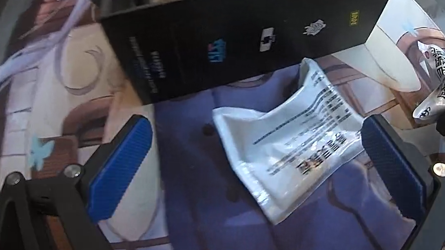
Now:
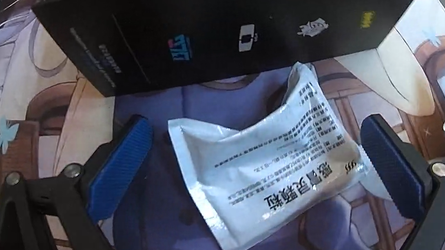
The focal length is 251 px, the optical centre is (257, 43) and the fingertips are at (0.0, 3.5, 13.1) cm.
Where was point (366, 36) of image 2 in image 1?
[355, 33]
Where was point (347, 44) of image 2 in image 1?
[341, 41]
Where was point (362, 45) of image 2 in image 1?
[353, 41]
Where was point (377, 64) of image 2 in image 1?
[366, 55]
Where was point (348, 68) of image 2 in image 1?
[343, 60]
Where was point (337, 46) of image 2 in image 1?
[332, 44]
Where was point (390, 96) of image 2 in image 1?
[381, 78]
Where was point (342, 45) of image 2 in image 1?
[337, 42]
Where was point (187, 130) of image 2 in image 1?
[229, 116]
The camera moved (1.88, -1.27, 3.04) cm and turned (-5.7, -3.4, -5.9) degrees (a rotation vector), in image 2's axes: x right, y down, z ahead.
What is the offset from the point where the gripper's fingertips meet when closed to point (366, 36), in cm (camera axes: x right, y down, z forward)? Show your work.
Same point in image 1: (355, 33)
Lens distortion: small
Without the rotation = (355, 33) rotated by (5.7, 3.4, 5.9) degrees = (375, 19)
Shift in y = 19 - 36 = -17 px
Pixels from centre = 19 - 43 = -24 px
Depth = (focal length * move down - pixels from centre * move ahead) / shift = (251 * (-1.27) - (-24) * 3.04) / (-17) = (-318.77 - (-72.96)) / (-17) = -245.81 / (-17) = 14.5 cm
Right of the camera ≈ 6.8 cm
Down from the camera ≈ -0.4 cm
From the fingertips = (right, down, depth) - fingertips = (6.8, -0.4, 14.5) - (0.0, 3.5, 13.1) = (6.8, -3.9, 1.4) cm
Would the fingertips close on that exact spot? no
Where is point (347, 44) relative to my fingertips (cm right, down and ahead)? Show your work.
Same point in image 1: (341, 41)
Lens distortion: small
Without the rotation = (341, 41) rotated by (5.7, 3.4, 5.9) degrees = (359, 25)
Shift in y = 25 - 44 = -19 px
Pixels from centre = 25 - 43 = -18 px
Depth = (focal length * move down - pixels from centre * move ahead) / shift = (251 * (-1.27) - (-18) * 3.04) / (-19) = (-318.77 - (-54.72)) / (-19) = -264.05 / (-19) = 13.9 cm
Right of the camera ≈ 5.2 cm
Down from the camera ≈ 0.1 cm
From the fingertips = (right, down, depth) - fingertips = (5.2, 0.1, 13.9) - (0.0, 3.5, 13.1) = (5.2, -3.4, 0.8) cm
Would the fingertips close on that exact spot? no
